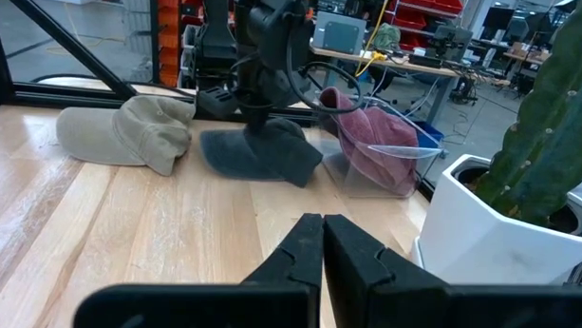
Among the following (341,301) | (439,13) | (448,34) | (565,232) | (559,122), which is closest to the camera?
(341,301)

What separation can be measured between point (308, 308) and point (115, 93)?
0.66 meters

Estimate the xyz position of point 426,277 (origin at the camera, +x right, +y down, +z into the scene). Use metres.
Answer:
(0.027, 0.023, 0.061)

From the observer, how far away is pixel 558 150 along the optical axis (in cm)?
24.7

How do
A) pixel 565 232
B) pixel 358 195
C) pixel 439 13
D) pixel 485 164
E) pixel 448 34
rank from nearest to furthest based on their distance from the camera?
pixel 565 232, pixel 485 164, pixel 358 195, pixel 448 34, pixel 439 13

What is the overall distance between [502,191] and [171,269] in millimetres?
324

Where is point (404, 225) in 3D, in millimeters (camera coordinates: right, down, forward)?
(164, 89, 442)

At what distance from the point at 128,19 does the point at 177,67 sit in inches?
19.70

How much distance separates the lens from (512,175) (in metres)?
0.27

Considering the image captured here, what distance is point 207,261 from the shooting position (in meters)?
0.32

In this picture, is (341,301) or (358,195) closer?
(341,301)

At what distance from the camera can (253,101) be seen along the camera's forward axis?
1.480 ft

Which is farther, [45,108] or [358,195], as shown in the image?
[45,108]

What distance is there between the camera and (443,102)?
290.4cm

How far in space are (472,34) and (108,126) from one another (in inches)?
138.69

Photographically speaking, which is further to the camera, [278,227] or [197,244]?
[278,227]

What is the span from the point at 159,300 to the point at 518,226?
0.29 meters

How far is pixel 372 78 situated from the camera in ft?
10.68

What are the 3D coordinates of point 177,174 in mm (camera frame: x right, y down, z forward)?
(-167, 16, 451)

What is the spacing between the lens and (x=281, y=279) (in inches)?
2.36

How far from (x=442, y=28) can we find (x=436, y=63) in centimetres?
68.3

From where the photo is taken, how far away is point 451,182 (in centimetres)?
29.5

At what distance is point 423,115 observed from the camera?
3256 mm
